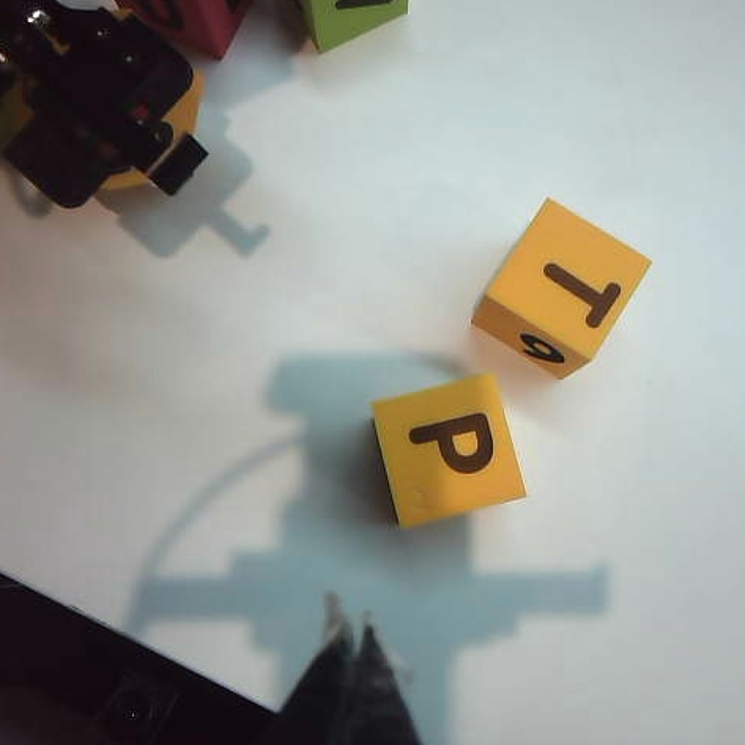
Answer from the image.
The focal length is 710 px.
Query: Quick check: is the yellow cube at (449, 454) less than 10 centimeters wide?
Result: yes
Query: As seen in the frame, should the red block at (200, 19) be carried up or down to reach the yellow cube at (449, 454)?
Result: down
Query: right or left: where does the yellow cube at (449, 454) have to go to get to the red block at (200, 19)?
Result: left
